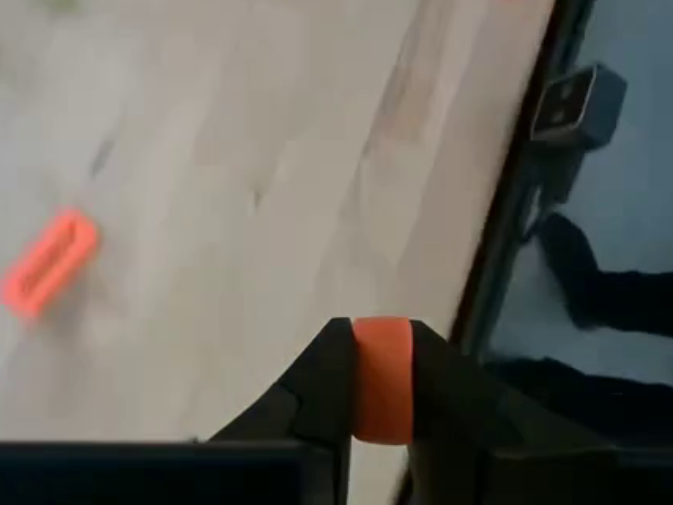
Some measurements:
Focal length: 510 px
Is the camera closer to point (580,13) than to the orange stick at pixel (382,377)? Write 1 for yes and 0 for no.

0

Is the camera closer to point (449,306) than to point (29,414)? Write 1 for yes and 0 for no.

0

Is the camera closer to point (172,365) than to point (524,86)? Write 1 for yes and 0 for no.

1

